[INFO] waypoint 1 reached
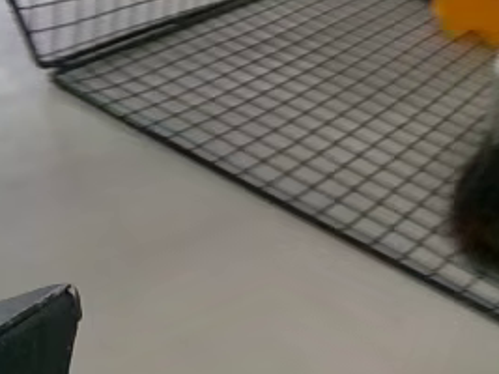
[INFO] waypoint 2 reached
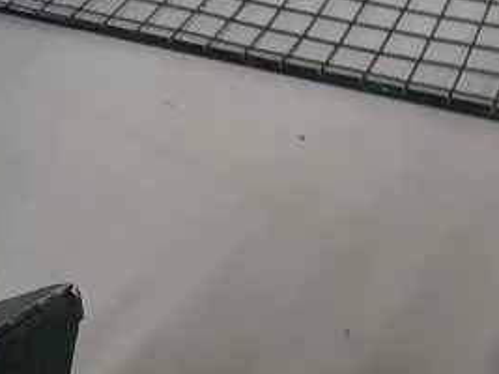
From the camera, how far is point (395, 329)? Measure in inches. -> 5.8 inches.
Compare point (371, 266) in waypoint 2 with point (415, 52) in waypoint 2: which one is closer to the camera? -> Point (371, 266) in waypoint 2.
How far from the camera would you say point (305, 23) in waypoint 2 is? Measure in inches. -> 8.8 inches.
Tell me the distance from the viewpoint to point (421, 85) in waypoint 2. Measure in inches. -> 8.0 inches.
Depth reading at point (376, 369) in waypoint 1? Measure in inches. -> 8.7 inches.
